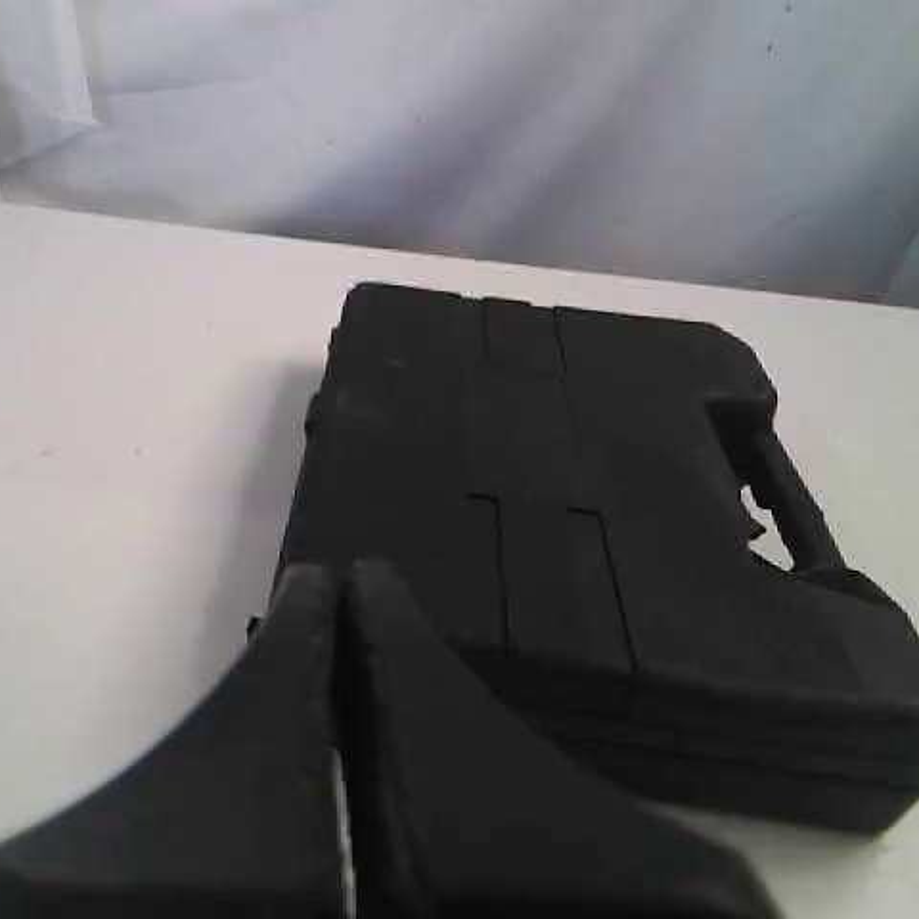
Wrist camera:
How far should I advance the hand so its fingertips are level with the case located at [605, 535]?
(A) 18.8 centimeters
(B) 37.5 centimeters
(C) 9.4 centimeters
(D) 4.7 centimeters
(A) 18.8 centimeters
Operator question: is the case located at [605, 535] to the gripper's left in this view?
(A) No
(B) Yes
(A) No
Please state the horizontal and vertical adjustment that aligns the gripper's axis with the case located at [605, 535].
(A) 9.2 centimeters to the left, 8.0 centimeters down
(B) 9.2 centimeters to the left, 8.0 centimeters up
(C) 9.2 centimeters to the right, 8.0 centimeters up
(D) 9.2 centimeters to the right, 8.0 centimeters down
(D) 9.2 centimeters to the right, 8.0 centimeters down
